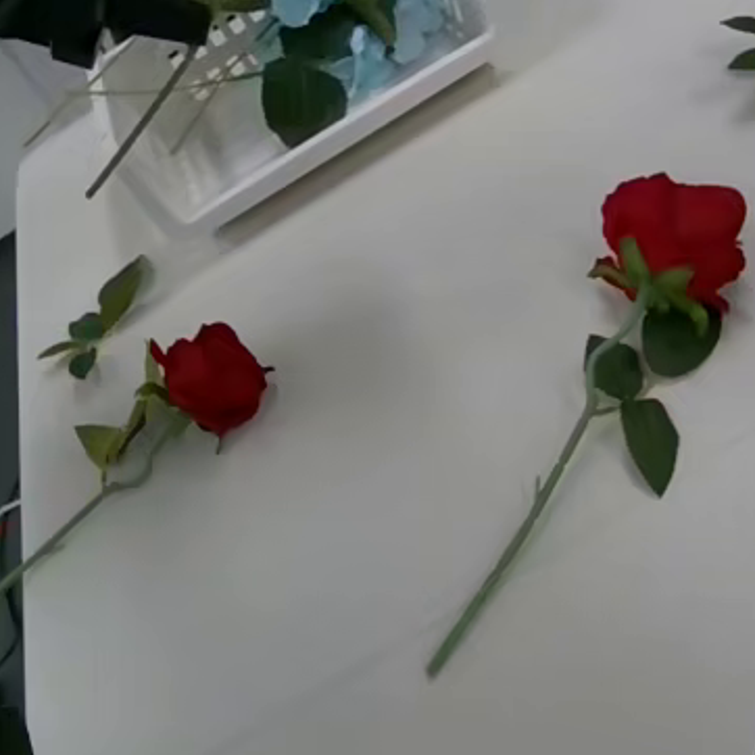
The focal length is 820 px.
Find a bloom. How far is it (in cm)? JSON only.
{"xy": [668, 226], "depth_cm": 45.8}
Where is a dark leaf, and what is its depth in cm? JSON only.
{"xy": [651, 439], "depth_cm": 43.9}
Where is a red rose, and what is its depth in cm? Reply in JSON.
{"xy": [213, 378], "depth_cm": 55.8}
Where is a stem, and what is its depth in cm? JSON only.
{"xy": [499, 574], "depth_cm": 43.2}
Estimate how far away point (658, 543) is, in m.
0.41
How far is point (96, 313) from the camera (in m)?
0.76
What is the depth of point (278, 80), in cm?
75.2
